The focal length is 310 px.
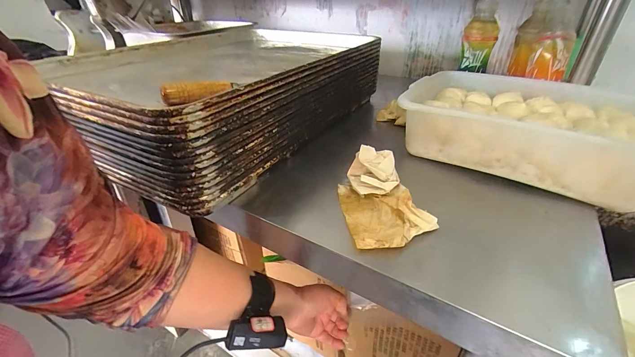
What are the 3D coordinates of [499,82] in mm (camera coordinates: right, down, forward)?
(358, -190, 602)

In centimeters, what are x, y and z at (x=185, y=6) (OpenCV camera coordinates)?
(-56.6, -73.7, 130.8)

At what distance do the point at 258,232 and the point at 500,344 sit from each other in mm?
281

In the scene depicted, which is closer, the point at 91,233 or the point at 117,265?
the point at 91,233

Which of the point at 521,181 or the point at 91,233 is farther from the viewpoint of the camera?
the point at 521,181

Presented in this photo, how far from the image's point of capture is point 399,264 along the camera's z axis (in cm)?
32.0

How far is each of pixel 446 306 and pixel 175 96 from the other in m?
0.374

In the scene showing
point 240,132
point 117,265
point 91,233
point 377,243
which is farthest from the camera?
point 240,132

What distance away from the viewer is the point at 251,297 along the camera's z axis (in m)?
0.397

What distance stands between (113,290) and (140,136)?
6.03 inches

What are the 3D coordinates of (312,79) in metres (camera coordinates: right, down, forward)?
(-0.008, -0.156, 0.482)

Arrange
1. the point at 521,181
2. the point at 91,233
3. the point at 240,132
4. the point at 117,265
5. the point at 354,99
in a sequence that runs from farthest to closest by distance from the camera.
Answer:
the point at 354,99
the point at 521,181
the point at 240,132
the point at 117,265
the point at 91,233

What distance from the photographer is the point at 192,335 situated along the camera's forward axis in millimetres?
1085

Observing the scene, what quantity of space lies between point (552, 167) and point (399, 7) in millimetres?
750

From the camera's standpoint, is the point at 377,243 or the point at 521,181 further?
the point at 521,181

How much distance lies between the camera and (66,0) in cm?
98.8

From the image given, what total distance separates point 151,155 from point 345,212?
0.232m

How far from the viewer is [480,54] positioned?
2.168 feet

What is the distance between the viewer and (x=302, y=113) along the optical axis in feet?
1.615

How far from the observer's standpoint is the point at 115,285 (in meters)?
0.269

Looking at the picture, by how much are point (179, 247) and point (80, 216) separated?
135 mm

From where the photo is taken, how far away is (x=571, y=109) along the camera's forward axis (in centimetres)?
51.0

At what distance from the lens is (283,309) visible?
421 millimetres
